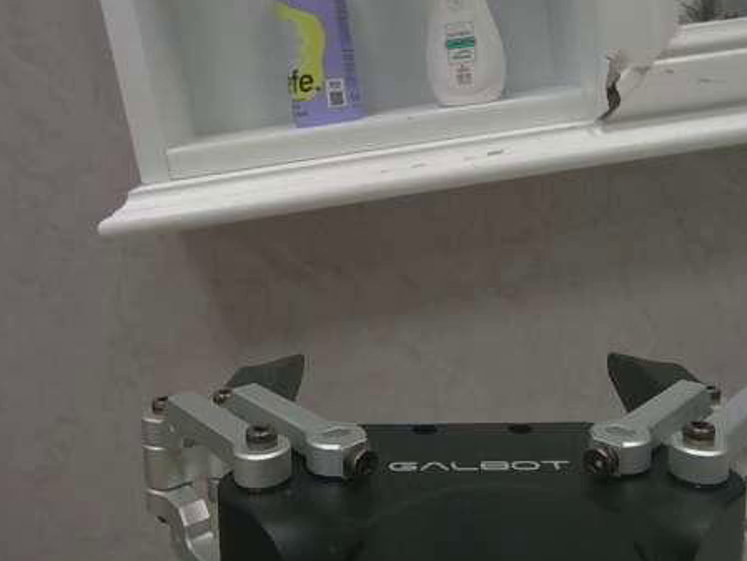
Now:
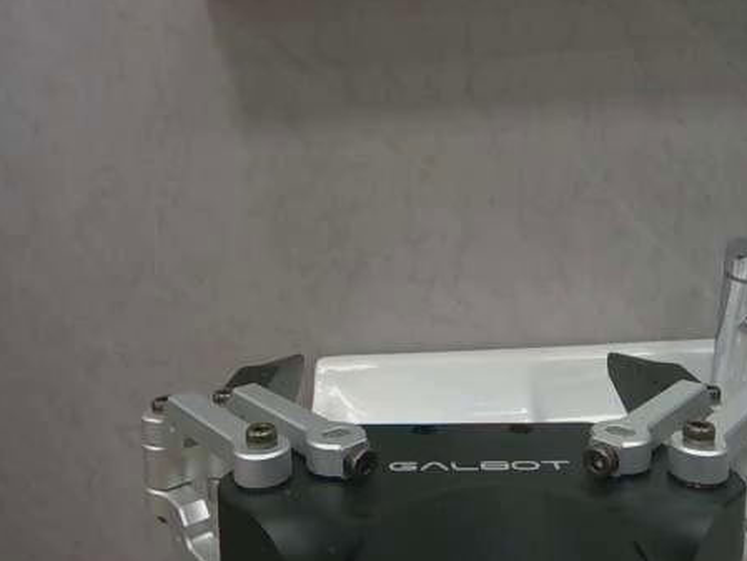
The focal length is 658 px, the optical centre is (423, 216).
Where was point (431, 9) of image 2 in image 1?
[444, 196]
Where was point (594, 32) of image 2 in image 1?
[630, 201]
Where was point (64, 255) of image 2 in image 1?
[21, 522]
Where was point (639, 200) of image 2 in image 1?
[690, 372]
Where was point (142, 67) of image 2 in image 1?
[99, 298]
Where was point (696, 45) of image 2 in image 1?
[740, 203]
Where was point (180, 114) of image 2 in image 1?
[152, 345]
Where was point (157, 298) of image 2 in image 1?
[144, 553]
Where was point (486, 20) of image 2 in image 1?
[508, 202]
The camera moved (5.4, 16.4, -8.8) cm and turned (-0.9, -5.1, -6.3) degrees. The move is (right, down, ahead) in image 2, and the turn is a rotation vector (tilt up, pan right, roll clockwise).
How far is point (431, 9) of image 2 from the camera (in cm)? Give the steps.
Match in image 1: (444, 196)
Lens distortion: small
Without the rotation = (444, 196) rotated by (0.9, 5.1, 6.3) degrees = (506, 191)
Disparity in y = 191 - 9 = 182 px
Pixels from centre = 191 - 216 = -25 px
Depth = (focal length * move down - pixels from centre * move ahead) / disparity = (658 * 16.4 - (-25) * (-8.8)) / 182 = (10791.2 - 220) / 182 = 10571.2 / 182 = 58.1 cm
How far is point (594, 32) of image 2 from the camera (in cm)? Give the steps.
Match in image 1: (630, 201)
Lens distortion: small
Without the rotation = (630, 201) rotated by (0.9, 5.1, 6.3) degrees = (697, 217)
Disparity in y = 217 - 32 = 185 px
Pixels from centre = 217 - 216 = 1 px
Depth = (focal length * move down - pixels from centre * move ahead) / disparity = (658 * 16.4 - 1 * (-8.8)) / 185 = (10791.2 - (-8.8)) / 185 = 10800 / 185 = 58.4 cm
